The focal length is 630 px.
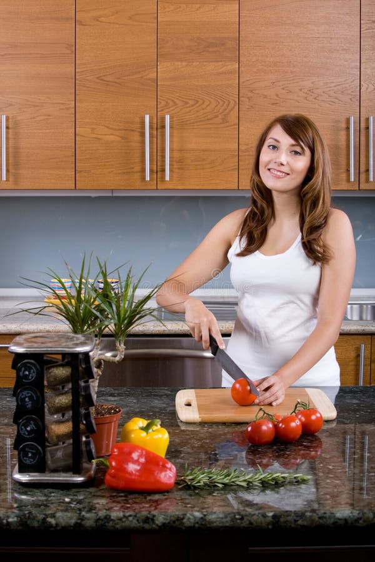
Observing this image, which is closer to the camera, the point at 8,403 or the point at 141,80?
the point at 8,403

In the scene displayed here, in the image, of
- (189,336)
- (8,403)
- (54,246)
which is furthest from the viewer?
(54,246)

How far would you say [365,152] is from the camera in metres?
3.03

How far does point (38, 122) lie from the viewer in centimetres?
300

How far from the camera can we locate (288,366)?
1.67 m

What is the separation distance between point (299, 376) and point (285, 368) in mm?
43

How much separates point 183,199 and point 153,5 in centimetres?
97

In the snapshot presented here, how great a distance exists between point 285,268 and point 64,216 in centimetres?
183

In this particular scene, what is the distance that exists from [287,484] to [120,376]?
175cm

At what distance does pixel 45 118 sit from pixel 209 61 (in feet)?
2.69

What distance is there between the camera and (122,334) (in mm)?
1215

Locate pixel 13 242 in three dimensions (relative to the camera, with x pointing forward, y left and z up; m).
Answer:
(3.42, 0.94, 0.21)

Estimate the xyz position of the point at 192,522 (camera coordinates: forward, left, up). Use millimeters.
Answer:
(956, -8, -365)

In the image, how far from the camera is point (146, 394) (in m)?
1.68

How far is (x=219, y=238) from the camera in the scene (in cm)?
207

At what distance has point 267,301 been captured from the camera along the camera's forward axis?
1.94 m

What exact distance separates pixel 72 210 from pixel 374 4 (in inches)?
71.5

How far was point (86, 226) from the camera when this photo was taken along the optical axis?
11.2ft

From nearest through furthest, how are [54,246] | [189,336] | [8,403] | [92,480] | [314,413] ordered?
1. [92,480]
2. [314,413]
3. [8,403]
4. [189,336]
5. [54,246]

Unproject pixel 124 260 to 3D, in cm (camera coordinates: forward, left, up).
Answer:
(345, 34, 11)

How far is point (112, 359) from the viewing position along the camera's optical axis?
4.05ft

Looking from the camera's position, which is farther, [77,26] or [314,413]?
[77,26]

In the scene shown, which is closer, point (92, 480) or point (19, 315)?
point (92, 480)
